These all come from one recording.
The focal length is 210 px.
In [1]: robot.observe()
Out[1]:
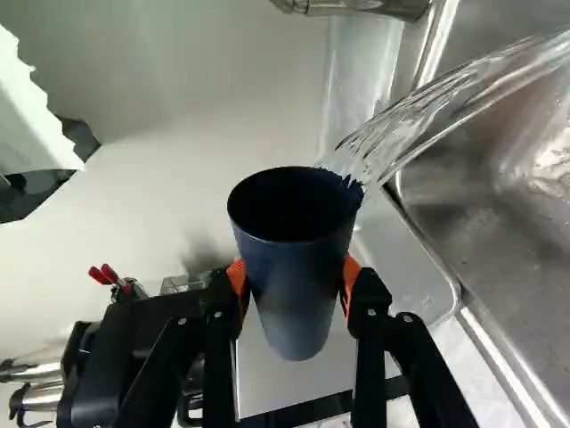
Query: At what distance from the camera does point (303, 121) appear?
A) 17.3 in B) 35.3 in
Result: A
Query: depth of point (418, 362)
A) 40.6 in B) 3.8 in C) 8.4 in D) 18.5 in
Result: B
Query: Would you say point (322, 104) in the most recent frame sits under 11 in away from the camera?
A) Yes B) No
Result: B
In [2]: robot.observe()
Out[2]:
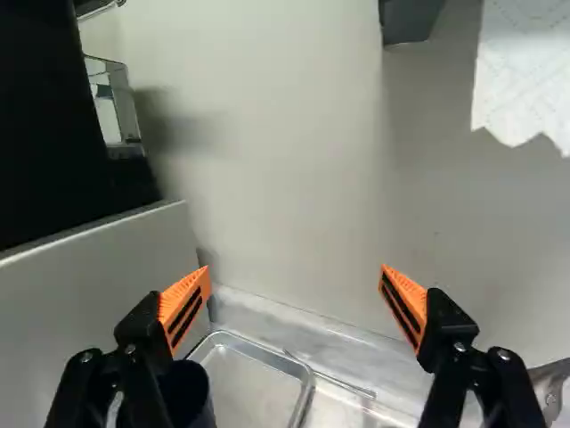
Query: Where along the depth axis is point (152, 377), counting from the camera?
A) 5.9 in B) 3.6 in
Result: B
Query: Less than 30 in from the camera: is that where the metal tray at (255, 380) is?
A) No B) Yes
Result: B
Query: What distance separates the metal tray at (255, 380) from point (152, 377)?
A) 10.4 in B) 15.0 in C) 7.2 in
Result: B
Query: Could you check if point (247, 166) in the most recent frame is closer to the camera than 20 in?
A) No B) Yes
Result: B
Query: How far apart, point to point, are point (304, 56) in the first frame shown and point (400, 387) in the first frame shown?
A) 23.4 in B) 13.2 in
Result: A
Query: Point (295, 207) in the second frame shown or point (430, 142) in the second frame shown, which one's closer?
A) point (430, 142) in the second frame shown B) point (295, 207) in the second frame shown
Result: A
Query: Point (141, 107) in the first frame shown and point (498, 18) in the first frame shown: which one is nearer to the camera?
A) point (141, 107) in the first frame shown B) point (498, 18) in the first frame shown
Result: B
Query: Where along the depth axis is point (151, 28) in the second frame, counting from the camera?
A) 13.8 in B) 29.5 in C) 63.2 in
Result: A
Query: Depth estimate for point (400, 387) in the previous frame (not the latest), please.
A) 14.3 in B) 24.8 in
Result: A
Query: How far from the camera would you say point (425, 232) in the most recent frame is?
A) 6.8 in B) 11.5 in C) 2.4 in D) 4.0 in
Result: B
